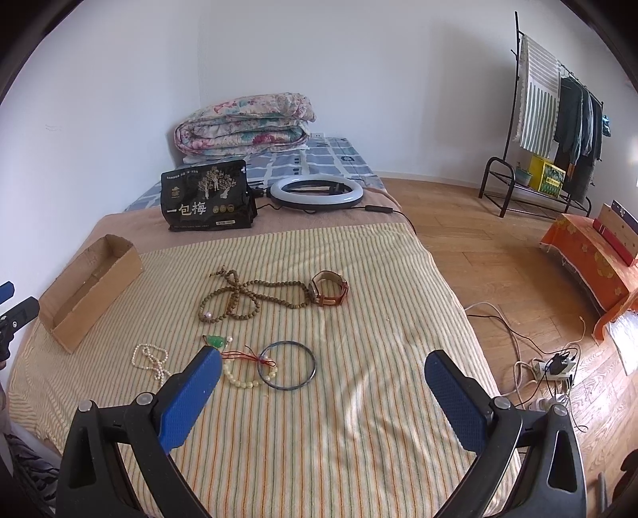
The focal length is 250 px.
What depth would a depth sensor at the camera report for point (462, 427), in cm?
6.5 cm
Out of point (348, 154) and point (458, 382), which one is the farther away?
point (348, 154)
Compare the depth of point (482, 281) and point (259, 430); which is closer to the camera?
point (259, 430)
